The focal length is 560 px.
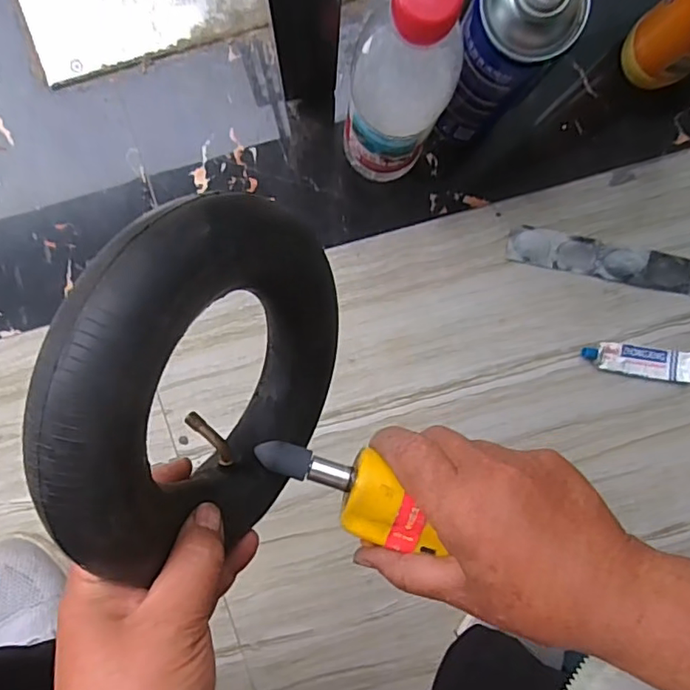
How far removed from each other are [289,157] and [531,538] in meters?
0.38

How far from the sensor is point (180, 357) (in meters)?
0.50

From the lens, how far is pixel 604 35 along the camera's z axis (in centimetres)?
51.4

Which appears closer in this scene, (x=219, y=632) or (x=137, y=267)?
(x=137, y=267)

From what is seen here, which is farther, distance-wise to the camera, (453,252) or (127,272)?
(453,252)

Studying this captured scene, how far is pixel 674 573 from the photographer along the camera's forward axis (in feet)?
0.77

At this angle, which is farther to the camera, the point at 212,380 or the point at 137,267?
the point at 212,380

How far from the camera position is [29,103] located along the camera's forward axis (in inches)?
19.13

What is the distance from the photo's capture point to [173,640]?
0.21 metres

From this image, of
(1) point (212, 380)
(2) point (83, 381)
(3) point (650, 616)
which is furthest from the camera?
(1) point (212, 380)

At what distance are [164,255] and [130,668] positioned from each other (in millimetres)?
152

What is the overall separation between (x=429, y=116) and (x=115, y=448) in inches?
11.01

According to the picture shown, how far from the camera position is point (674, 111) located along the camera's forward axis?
50.5 centimetres

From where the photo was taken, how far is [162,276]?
18.9cm

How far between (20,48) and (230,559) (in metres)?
0.46

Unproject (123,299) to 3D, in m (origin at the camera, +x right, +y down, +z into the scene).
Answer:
(-0.072, -0.014, 0.182)

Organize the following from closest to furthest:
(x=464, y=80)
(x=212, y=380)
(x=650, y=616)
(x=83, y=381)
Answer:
(x=83, y=381) → (x=650, y=616) → (x=464, y=80) → (x=212, y=380)

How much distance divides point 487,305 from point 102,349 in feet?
1.27

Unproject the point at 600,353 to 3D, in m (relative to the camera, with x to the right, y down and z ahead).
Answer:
(0.231, 0.009, 0.504)

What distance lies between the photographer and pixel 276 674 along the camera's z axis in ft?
1.69

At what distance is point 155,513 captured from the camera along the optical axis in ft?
0.73

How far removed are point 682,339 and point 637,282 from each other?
0.07 meters

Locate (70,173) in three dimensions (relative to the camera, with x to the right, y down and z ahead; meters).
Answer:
(-0.234, -0.145, 0.490)
